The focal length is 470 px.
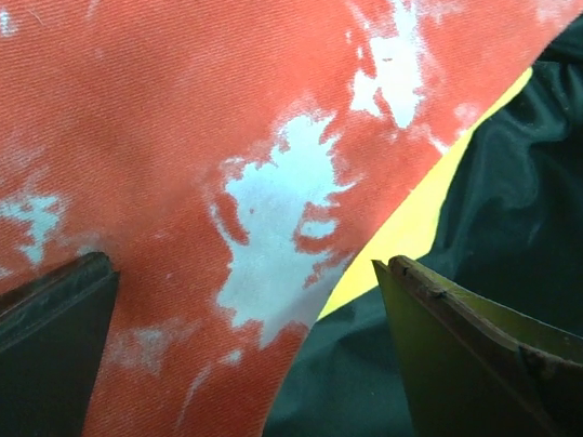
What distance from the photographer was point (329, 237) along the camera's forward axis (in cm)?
15.1

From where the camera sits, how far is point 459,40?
0.155 m

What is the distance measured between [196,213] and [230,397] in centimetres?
5.7

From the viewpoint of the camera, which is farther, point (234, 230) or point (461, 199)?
point (461, 199)

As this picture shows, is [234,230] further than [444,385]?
Yes

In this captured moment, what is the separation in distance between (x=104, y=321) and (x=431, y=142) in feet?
0.391

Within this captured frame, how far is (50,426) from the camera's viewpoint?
0.104 meters

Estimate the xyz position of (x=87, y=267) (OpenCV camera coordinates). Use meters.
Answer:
(-0.054, 0.013, 0.121)

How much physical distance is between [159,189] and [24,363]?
55 millimetres

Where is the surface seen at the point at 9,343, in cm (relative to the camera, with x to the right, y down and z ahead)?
(-5.5, 2.4, 8.7)

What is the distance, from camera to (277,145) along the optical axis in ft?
0.464

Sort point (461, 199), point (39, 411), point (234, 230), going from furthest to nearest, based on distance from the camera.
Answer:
point (461, 199) → point (234, 230) → point (39, 411)

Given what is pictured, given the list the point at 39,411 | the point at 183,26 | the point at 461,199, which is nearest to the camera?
the point at 39,411

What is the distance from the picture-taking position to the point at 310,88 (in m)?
0.143

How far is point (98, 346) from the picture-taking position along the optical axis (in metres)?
0.132

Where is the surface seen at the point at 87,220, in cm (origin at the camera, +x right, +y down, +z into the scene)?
(-5.5, 0.0, 12.2)

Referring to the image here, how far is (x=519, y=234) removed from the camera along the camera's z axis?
27.3cm

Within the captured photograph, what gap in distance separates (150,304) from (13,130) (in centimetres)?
6.0

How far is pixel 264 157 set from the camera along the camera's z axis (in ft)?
0.461

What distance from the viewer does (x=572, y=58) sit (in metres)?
0.284

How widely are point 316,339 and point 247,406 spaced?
10.0 cm

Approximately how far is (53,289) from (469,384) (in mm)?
92
